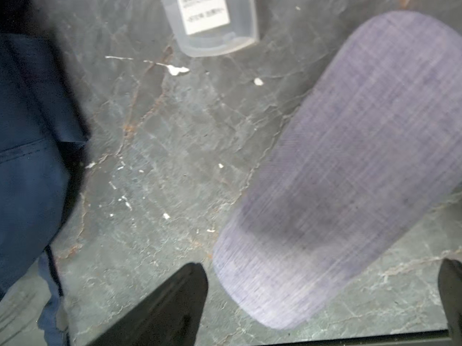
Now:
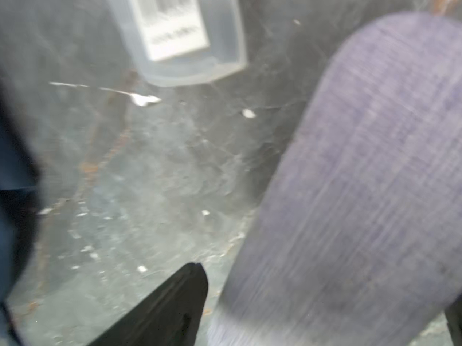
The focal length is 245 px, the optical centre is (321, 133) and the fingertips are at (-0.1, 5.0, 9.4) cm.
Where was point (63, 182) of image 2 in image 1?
[107, 140]
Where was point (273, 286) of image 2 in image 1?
[278, 204]
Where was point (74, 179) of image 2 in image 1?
[116, 137]
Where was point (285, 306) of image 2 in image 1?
[285, 220]
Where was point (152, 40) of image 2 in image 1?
[188, 18]
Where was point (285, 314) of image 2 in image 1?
[284, 227]
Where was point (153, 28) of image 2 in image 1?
[190, 9]
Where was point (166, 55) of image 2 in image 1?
[198, 30]
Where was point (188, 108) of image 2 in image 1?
[211, 77]
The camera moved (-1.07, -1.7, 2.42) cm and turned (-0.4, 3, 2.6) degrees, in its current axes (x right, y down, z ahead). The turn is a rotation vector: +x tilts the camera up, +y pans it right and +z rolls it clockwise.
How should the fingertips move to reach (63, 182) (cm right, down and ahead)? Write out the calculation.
Match in image 1: (107, 140)
Lens distortion: small
Without the rotation = (107, 140) rotated by (0.4, -3, -2.6) degrees = (84, 149)
Disparity in y = 149 - 182 = -33 px
Pixels from centre = 149 - 133 = 16 px
Depth = (focal length * move down - pixels from centre * move ahead) / disparity = (245 * (-1.7) - 16 * 2.42) / (-33) = (-416.5 - 38.72) / (-33) = -455.22 / (-33) = 13.8 cm
Right of the camera ~ -14.6 cm
Down from the camera ~ 2.6 cm
From the fingertips = (right, down, depth) - fingertips = (-14.6, 2.6, 13.8) - (-0.1, 5.0, 9.4) = (-14.5, -2.4, 4.4) cm
Would the fingertips close on that exact spot? no
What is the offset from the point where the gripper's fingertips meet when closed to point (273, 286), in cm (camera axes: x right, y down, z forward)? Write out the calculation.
Match in image 1: (278, 204)
Lens distortion: small
Without the rotation = (278, 204) rotated by (0.4, -3, -2.6) degrees = (268, 205)
Disparity in y = 205 - 286 = -81 px
Pixels from centre = 205 - 133 = 72 px
Depth = (focal length * move down - pixels from centre * move ahead) / disparity = (245 * (-1.7) - 72 * 2.42) / (-81) = (-416.5 - 174.24) / (-81) = -590.74 / (-81) = 7.3 cm
Right of the camera ~ -1.4 cm
Down from the camera ~ 4.3 cm
From the fingertips = (right, down, depth) - fingertips = (-1.4, 4.3, 7.3) - (-0.1, 5.0, 9.4) = (-1.3, -0.7, -2.1) cm
Would the fingertips close on that exact spot? maybe
